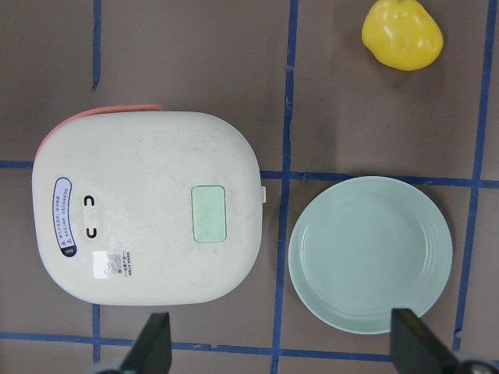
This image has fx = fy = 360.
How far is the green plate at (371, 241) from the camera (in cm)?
43.6
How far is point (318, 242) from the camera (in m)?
0.455
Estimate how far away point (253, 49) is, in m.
0.445
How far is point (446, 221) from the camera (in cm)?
45.7
